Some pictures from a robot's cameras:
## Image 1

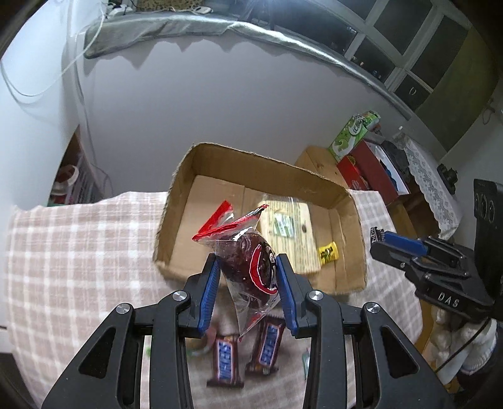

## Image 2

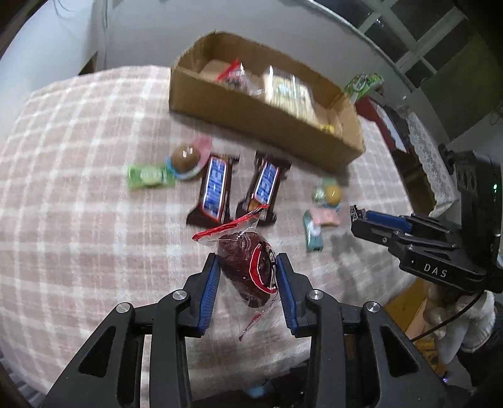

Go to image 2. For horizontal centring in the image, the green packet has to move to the right.
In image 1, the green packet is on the right.
